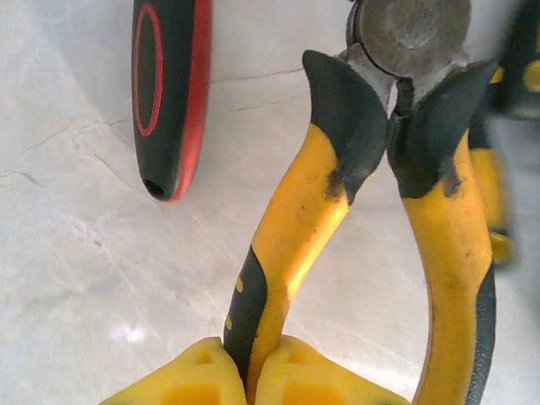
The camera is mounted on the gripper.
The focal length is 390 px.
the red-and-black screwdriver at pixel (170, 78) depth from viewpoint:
9.3 cm
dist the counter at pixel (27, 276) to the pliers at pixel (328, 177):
10.6 cm
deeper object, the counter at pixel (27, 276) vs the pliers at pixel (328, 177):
the counter
